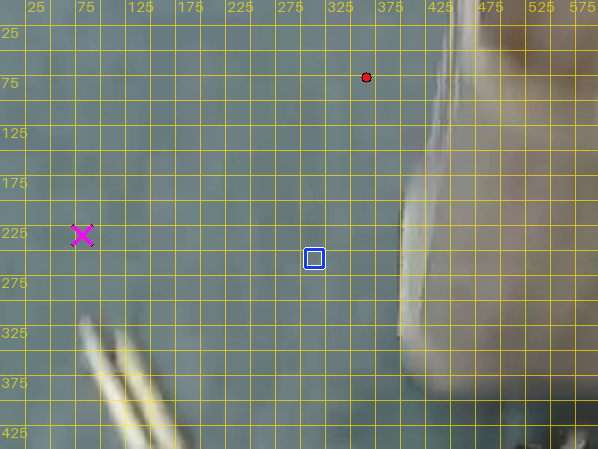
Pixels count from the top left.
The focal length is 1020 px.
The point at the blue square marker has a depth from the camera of 266 millimeters.
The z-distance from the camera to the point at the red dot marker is 285 millimeters.
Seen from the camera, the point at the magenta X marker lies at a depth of 266 millimeters.
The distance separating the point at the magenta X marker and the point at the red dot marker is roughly 87 millimeters.
